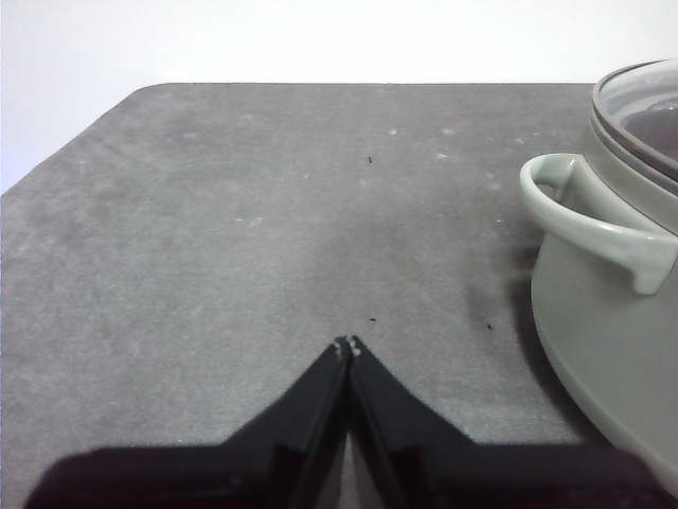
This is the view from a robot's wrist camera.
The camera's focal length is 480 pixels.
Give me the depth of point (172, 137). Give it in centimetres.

56.6

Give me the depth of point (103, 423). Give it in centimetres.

24.7

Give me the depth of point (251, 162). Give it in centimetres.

50.3

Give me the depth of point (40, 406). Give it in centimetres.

25.6

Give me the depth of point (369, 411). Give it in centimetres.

8.9

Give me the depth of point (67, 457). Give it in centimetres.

23.2

